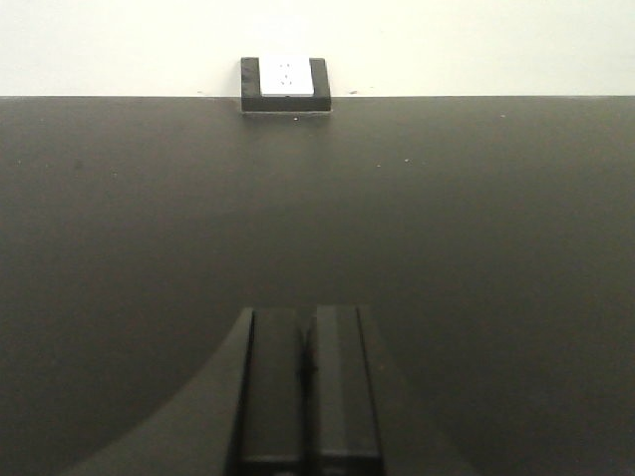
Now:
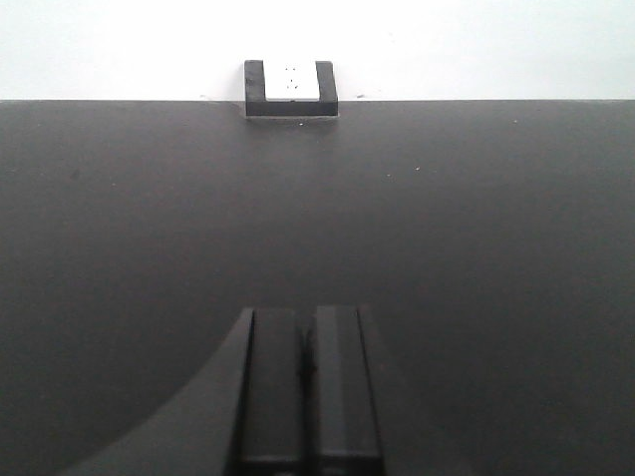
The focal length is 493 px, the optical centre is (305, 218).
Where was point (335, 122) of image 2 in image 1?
[328, 117]
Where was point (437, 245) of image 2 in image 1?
[423, 230]
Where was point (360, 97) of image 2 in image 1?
[353, 93]
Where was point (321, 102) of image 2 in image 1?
[315, 97]
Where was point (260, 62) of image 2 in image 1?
[256, 59]
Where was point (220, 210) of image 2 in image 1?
[217, 198]
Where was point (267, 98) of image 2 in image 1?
[263, 94]
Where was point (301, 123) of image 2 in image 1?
[295, 118]
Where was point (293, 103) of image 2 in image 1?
[288, 98]
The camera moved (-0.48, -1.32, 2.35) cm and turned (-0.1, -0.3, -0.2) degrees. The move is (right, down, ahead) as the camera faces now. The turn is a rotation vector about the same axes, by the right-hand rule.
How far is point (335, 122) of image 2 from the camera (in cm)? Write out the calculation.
Same point in image 1: (328, 117)
Lens distortion: small
Corrected for the turn = (328, 117) rotated by (0.1, 0.3, 0.2) degrees = (331, 116)
Parallax in y = 116 − 122 = -6 px, too small to triangulate
Depth by eye ≈ 75.8 cm
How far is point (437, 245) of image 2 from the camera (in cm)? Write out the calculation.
Same point in image 1: (423, 230)
Lens distortion: small
Corrected for the turn = (423, 230) rotated by (0.1, 0.3, 0.2) degrees = (426, 230)
Parallax in y = 230 − 245 = -15 px
Pixels from centre = 230 − 218 = 12 px
Depth = (focal length × move down − pixels from centre × move ahead) / parallax = (493 × (-1.32) − 12 × 2.35) / (-15) = (-650.76 − 28.2) / (-15) = -678.96 / (-15) = 45.3 cm
